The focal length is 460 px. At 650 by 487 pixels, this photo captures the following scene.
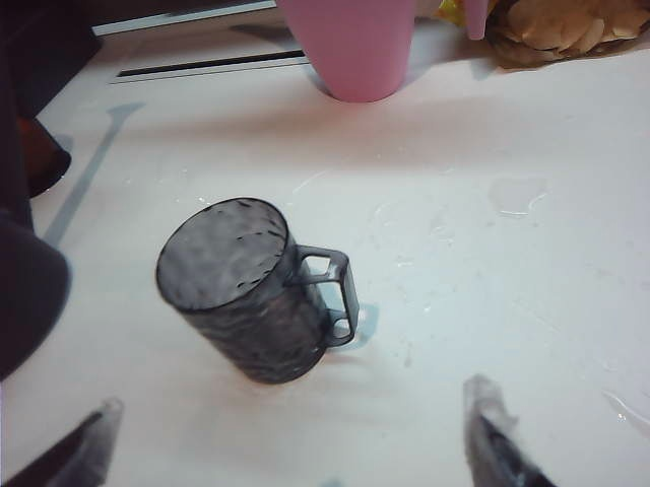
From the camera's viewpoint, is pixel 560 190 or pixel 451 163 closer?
pixel 560 190

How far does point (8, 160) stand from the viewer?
1.279 ft

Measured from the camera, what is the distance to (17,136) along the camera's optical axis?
0.413 metres

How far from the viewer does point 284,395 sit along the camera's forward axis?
293mm

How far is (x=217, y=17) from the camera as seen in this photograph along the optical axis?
2.304ft

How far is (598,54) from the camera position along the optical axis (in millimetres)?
418

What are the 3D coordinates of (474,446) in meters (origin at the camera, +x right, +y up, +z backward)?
(0.076, -0.108, -0.244)

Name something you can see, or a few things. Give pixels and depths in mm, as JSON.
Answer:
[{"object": "cup", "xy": [243, 295], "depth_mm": 226}]

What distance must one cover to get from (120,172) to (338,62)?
266mm

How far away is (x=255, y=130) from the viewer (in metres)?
0.489

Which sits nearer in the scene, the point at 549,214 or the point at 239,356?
the point at 239,356

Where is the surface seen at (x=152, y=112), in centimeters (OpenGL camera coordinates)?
(-22.1, 16.1, -57.6)

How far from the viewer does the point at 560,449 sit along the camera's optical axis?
233 millimetres

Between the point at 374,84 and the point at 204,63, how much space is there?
0.286 m

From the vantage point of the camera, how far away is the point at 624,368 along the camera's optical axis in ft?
0.817

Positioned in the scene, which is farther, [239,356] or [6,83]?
[6,83]

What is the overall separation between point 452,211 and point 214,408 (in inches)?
8.57

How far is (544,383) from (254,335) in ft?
0.531
